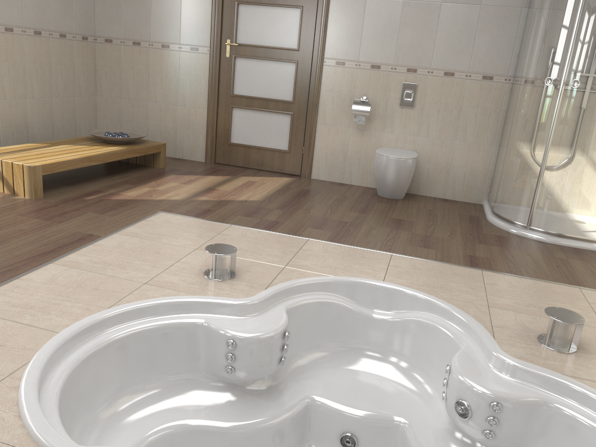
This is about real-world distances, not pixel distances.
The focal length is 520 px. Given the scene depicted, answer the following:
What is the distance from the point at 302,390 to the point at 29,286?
4.11 ft

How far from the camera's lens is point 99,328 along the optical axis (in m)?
1.94

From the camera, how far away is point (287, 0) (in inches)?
175

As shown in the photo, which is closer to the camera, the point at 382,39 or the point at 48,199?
the point at 48,199

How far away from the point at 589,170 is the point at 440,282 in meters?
1.51

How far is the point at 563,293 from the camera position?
2664 mm

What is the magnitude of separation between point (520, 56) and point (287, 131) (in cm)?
202

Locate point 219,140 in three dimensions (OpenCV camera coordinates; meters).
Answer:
(-0.75, -0.79, 4.94)

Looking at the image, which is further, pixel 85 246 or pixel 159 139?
pixel 159 139

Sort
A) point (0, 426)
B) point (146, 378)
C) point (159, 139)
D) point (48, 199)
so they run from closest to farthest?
point (0, 426) < point (146, 378) < point (48, 199) < point (159, 139)

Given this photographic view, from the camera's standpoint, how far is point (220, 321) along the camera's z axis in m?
2.13

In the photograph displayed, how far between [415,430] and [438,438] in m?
0.10

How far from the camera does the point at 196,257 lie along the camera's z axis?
2647mm

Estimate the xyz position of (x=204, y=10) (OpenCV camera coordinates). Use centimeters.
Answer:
(-84, -191, 464)

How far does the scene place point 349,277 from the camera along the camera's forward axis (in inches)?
99.6

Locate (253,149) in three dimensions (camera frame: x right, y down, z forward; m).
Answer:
(-0.42, -0.70, 4.87)

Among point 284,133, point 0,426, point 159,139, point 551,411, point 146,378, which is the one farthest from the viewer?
point 159,139

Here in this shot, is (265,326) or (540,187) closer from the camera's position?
(265,326)

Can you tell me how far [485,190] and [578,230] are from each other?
1026mm

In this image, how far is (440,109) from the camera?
4319mm

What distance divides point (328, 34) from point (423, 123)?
3.64 feet

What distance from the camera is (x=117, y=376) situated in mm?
2001

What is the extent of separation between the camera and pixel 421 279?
2662 mm
